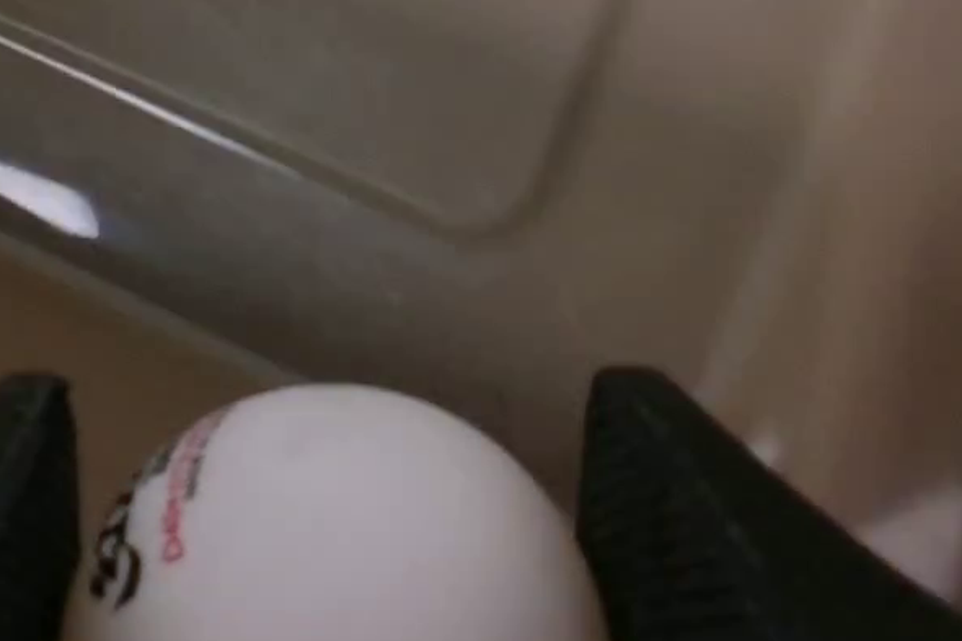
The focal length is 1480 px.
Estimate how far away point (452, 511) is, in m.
0.102
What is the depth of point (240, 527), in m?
0.099
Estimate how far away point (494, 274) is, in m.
0.218
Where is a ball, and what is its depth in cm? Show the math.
Pixel: (330, 534)
Edges: (106, 523), (566, 523)
Span in pixels = 566 − 106 = 460 px
Physical span ≈ 3.3 cm
Distance from the camera = focal length × physical span / span in pixels = 1480 × 3.3 / 460 = 10.6 cm
